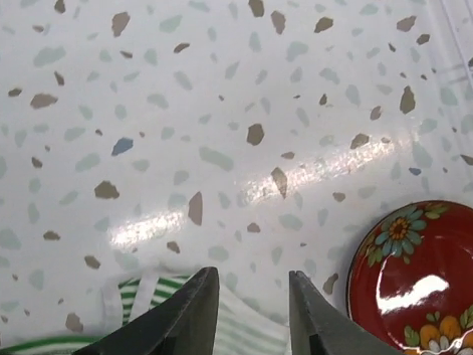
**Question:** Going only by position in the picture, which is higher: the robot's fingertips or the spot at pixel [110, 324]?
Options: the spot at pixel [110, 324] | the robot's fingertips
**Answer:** the robot's fingertips

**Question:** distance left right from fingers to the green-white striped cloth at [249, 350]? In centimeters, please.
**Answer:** left by 1.1 centimeters

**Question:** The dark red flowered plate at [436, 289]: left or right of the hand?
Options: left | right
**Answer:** right

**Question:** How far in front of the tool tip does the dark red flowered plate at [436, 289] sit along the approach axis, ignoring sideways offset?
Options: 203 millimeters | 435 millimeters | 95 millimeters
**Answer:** 95 millimeters

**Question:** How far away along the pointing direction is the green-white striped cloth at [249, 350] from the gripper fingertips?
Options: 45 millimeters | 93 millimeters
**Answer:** 45 millimeters

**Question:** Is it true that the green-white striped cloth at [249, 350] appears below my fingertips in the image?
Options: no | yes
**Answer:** yes

